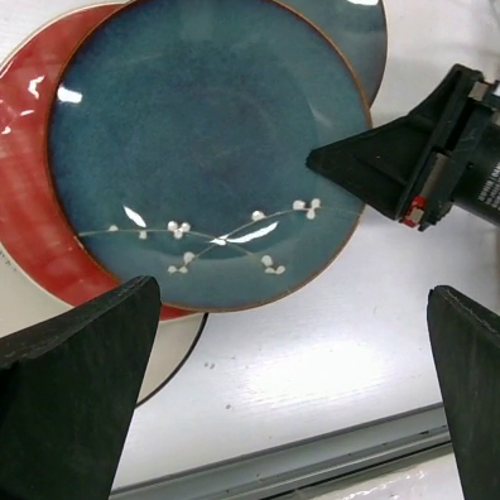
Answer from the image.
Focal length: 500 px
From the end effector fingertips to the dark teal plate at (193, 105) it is 23.5cm.
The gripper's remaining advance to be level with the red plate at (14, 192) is 13.4cm.
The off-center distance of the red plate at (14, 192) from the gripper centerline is 18.2cm left.
